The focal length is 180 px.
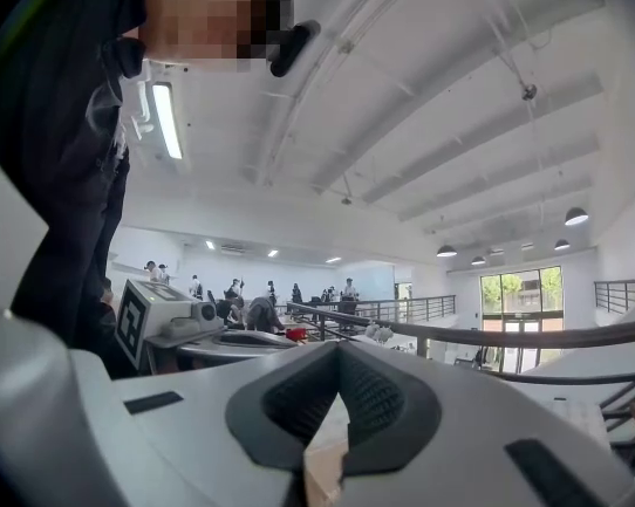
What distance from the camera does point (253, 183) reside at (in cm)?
366.2

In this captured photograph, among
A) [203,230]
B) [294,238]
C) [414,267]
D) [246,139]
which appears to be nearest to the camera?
[246,139]

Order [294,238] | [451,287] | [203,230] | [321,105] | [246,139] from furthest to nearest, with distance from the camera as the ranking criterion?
[451,287] → [294,238] → [203,230] → [246,139] → [321,105]

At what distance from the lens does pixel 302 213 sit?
405.0 cm

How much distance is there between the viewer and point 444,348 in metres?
6.246

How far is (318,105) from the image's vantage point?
208.0cm

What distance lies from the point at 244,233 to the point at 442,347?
9.036 m

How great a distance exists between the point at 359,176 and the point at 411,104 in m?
1.901

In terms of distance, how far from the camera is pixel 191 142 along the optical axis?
2.427 m

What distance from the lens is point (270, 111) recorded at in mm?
2062

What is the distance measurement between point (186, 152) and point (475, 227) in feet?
27.363

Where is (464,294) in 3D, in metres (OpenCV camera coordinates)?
(6.317, 1.795, 6.022)

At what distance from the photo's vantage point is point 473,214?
417.9 cm

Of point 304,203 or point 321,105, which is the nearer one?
point 321,105

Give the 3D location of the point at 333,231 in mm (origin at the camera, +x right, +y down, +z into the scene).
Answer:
(386, -552, 4320)

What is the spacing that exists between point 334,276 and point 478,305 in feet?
20.602

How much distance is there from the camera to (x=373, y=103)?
1.957 m

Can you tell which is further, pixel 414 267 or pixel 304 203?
pixel 414 267

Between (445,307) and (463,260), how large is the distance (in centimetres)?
213.2

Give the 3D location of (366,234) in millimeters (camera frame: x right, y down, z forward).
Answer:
(1334, -522, 4715)

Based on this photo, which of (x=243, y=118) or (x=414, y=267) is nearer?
(x=243, y=118)

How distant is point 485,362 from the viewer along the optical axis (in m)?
4.656

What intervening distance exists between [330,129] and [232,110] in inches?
58.89
